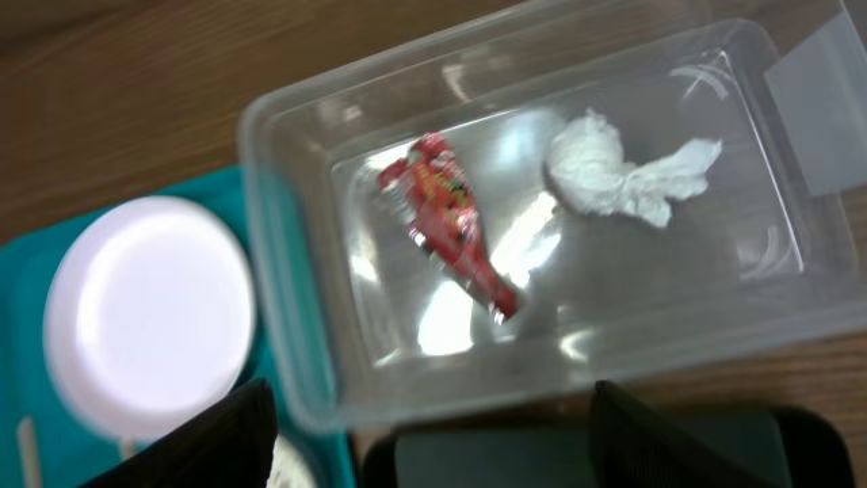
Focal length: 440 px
the crumpled white tissue horizontal side vs hand: Right.
approach-axis distance from the gripper tips to the crumpled white tissue: 7.7 inches.
